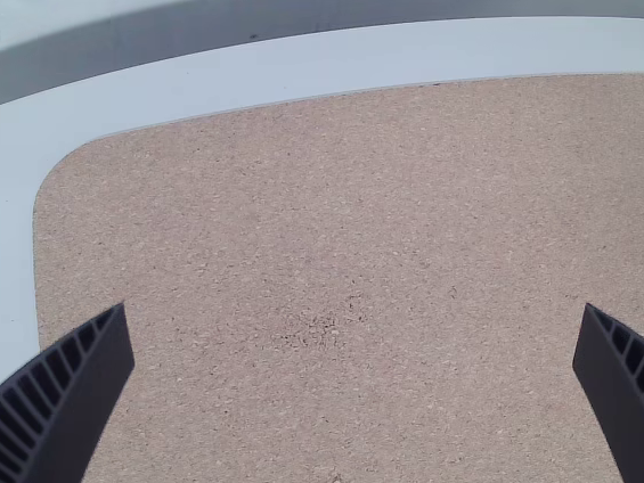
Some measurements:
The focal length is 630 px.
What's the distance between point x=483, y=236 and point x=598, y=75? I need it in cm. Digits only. 14.5
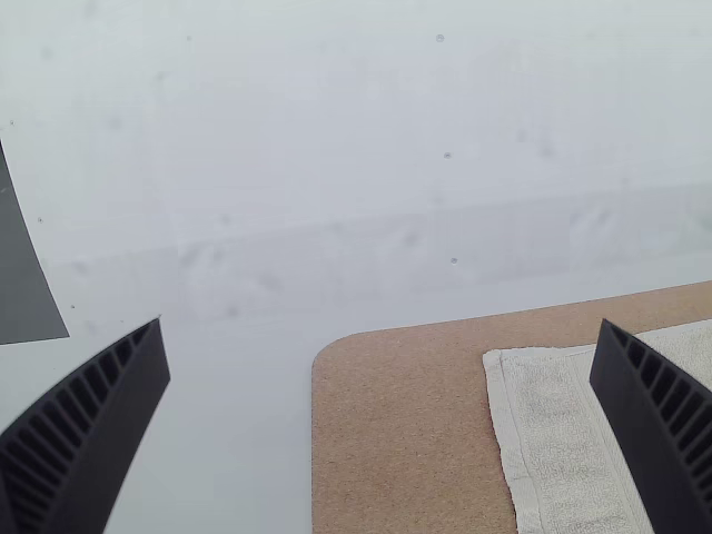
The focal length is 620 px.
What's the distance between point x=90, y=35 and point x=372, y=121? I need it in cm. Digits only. 37.3
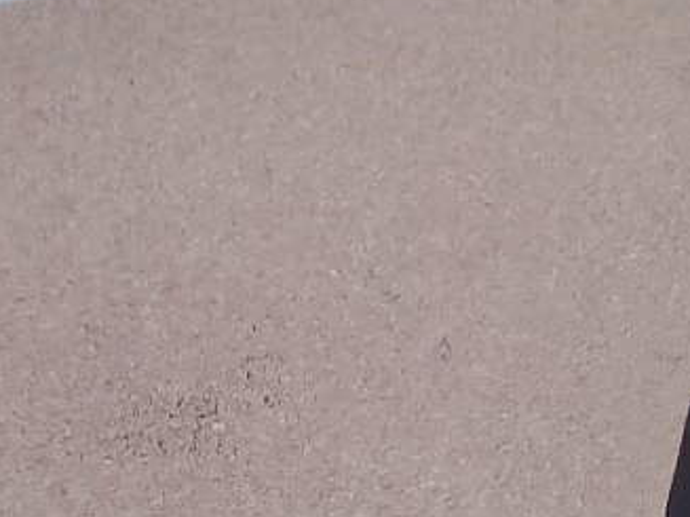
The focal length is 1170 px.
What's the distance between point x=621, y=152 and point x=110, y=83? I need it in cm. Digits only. 13.5
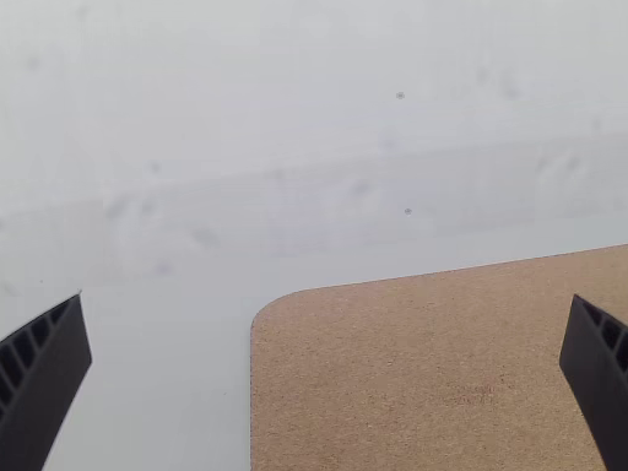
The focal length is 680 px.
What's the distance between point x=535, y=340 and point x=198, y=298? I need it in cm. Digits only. 23.2
